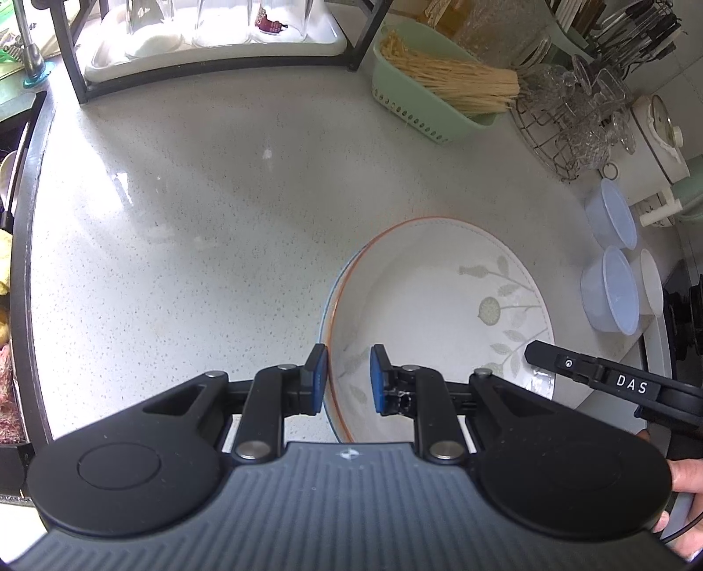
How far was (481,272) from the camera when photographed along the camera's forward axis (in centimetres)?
23.2

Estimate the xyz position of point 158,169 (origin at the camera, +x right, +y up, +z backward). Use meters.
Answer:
(-0.148, 0.082, -0.212)

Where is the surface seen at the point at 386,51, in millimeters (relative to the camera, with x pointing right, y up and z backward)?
(34, 214, -259)

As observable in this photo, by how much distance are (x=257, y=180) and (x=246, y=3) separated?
20.5 cm

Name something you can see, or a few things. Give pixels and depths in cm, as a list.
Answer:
- drying rack (219, 52): 24.0 cm

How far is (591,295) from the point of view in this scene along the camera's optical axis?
0.330m

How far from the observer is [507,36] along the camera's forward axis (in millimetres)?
304

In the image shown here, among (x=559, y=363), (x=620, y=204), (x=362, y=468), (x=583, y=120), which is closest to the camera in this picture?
(x=362, y=468)

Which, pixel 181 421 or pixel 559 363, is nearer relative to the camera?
pixel 181 421

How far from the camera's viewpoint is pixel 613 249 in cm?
33.6

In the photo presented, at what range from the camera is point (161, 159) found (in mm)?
214

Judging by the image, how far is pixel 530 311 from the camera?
22.9 centimetres

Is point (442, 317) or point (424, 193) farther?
point (424, 193)

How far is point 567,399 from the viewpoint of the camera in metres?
0.290

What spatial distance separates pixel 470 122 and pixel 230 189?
211 millimetres

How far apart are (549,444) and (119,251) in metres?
0.250

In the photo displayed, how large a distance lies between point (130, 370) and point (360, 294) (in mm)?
156

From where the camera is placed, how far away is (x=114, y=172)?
0.651 ft
